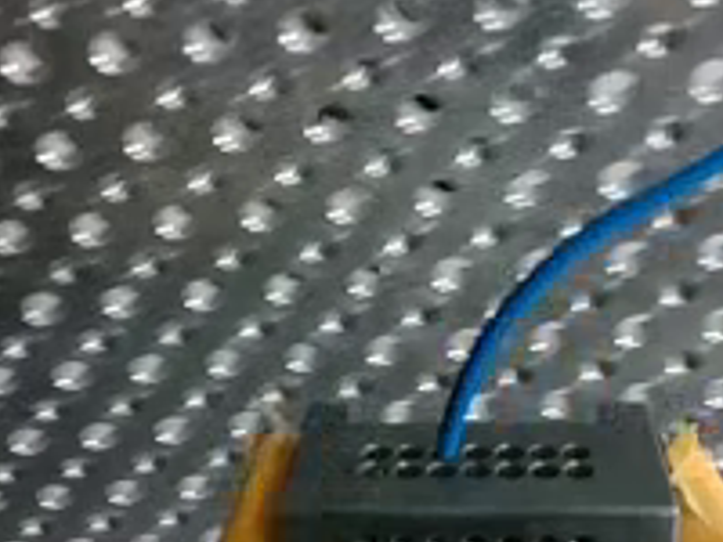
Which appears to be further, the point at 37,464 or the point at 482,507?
the point at 37,464

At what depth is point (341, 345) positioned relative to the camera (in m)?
0.26

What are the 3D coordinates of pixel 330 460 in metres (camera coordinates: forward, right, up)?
(0.119, -0.003, -0.021)

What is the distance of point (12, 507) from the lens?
0.31m

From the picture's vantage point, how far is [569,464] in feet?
0.37

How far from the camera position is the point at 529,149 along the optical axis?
0.751ft

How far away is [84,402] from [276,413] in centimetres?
5.0

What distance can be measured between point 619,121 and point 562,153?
0.54 inches

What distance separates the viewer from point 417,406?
0.27 metres

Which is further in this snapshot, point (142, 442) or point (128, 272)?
point (142, 442)

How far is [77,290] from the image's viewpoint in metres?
0.27

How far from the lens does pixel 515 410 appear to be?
10.47 inches

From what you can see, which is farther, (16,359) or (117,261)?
(16,359)

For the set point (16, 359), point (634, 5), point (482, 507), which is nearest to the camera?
point (482, 507)

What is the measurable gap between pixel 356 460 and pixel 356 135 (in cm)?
12.5

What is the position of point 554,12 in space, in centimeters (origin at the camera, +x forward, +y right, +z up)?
(21.3, 3.8, 5.1)

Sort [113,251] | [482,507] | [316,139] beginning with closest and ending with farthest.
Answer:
[482,507]
[316,139]
[113,251]

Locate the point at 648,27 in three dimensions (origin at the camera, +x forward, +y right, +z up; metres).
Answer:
(0.212, 0.056, 0.048)

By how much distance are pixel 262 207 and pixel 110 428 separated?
0.271 feet

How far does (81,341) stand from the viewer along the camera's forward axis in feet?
0.90

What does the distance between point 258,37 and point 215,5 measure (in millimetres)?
10

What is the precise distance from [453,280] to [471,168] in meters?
0.03

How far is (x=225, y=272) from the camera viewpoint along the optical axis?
0.26m
